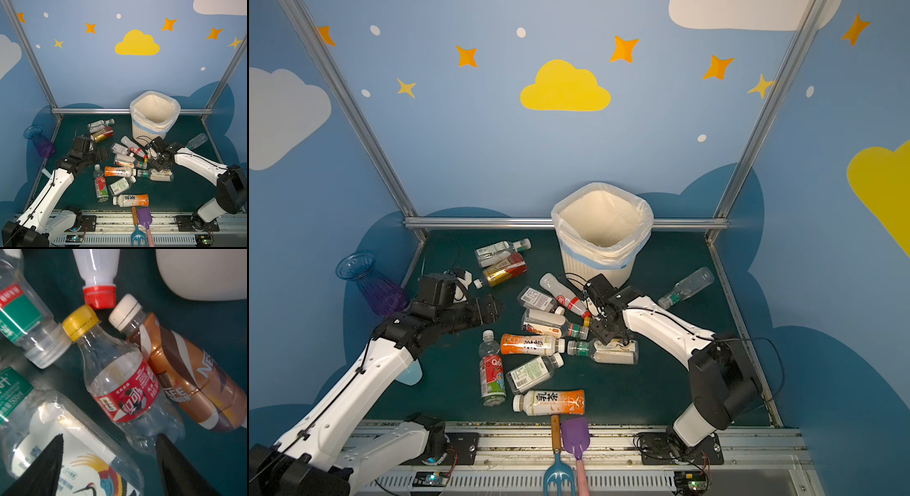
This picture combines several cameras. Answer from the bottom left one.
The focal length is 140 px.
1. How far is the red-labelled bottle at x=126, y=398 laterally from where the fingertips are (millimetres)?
right by 17 millimetres
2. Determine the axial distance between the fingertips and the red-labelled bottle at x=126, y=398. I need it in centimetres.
roughly 2.6 centimetres
